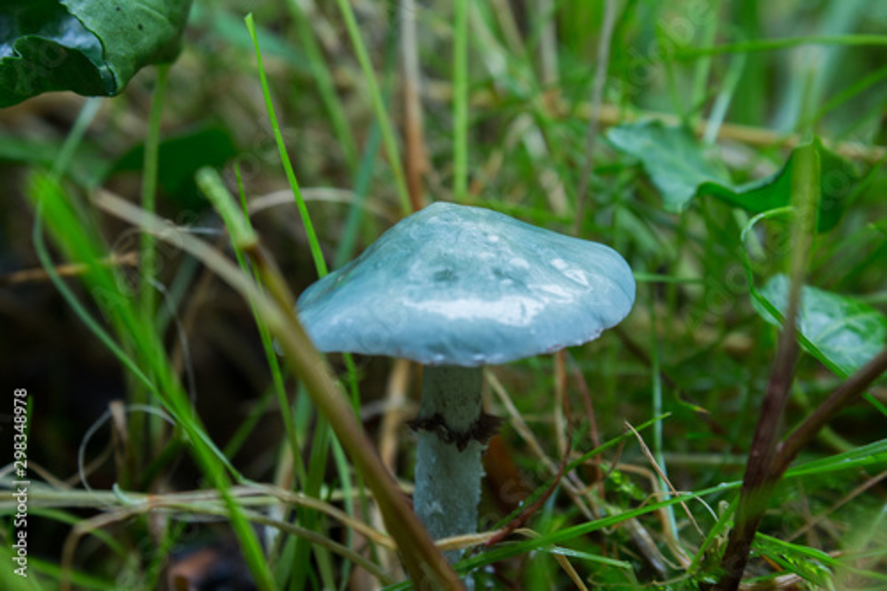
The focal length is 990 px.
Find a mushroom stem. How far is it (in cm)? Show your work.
Position in the image: (449, 451)
Endpoints: (447, 559), (453, 366)
Apparent span = √((453 - 447)² + (559 - 366)²) = 193 px
Actual span ≈ 3.2 cm
Distance from the camera = focal length · actual span / apparent span = 990 · 3.2 / 193 = 16.4 cm
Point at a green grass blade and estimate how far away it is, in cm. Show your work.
Position in the image: (286, 157)
Endpoints: (247, 15), (321, 275)
Apparent span = √((321 - 247)² + (275 - 15)²) = 270 px
Actual span ≈ 5.0 cm
Distance from the camera = focal length · actual span / apparent span = 990 · 5.0 / 270 = 18.3 cm
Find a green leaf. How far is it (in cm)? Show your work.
Position in the image: (714, 178)
Endpoints: (607, 139), (847, 196)
Apparent span = √((847 - 607)² + (196 - 139)²) = 247 px
Actual span ≈ 5.2 cm
Distance from the camera = focal length · actual span / apparent span = 990 · 5.2 / 247 = 20.8 cm
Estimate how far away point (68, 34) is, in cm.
17.3
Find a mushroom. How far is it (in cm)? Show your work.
Position in the image: (463, 327)
Endpoints: (414, 504), (534, 228)
Apparent span = √((534 - 414)² + (504 - 228)²) = 301 px
Actual span ≈ 4.4 cm
Distance from the camera = focal length · actual span / apparent span = 990 · 4.4 / 301 = 14.5 cm
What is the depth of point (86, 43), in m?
0.172
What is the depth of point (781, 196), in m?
0.192
